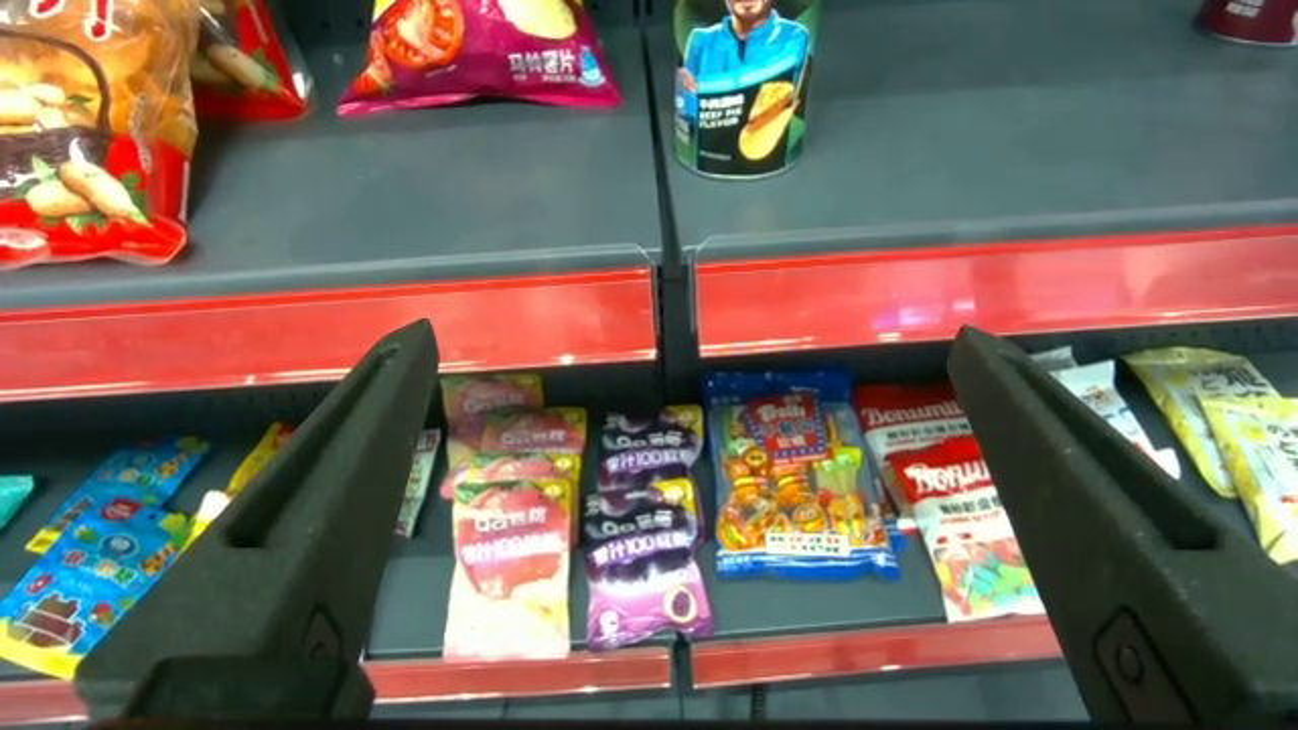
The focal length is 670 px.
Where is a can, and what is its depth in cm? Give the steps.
Position in the image: (745, 39)
Edge pixels: (676, 89), (808, 89)
Size in the image = 808 - 676 = 132 px
Physical size: about 6.0 cm
Depth = focal length * physical size / size in the image = 670 * 6.0 / 132 = 30.5 cm
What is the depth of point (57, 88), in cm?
29.6
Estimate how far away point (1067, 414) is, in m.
0.100
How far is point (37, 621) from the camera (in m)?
0.603
